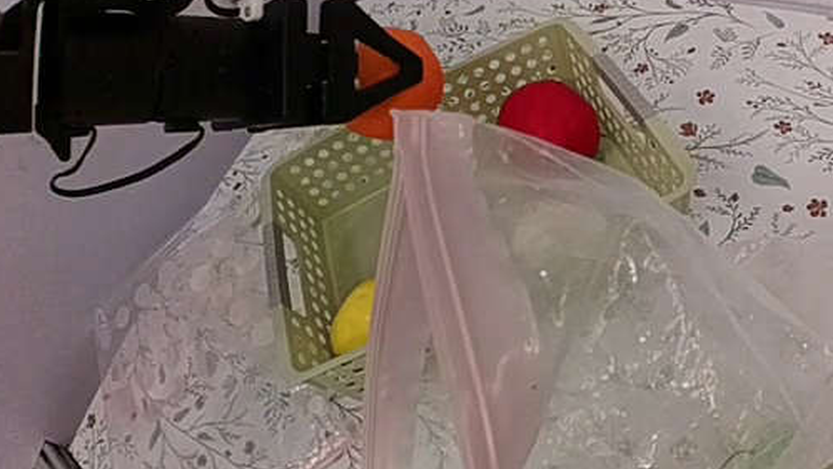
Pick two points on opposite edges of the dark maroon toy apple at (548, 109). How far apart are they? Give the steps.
Physical size ≈ 6.9 cm
Endpoints: (511, 96), (597, 128)
Size in pixels = √((597 - 511)² + (128 - 96)²) = 92 px
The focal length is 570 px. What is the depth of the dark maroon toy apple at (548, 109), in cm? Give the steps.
Distance = focal length · physical size / size in pixels = 570 · 6.9 / 92 = 42.8 cm
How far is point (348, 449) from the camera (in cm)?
39.6
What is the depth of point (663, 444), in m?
0.29
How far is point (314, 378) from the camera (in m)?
0.35
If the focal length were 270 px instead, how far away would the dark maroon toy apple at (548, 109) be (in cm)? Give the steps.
Distance = focal length · physical size / size in pixels = 270 · 6.9 / 92 = 20.2 cm
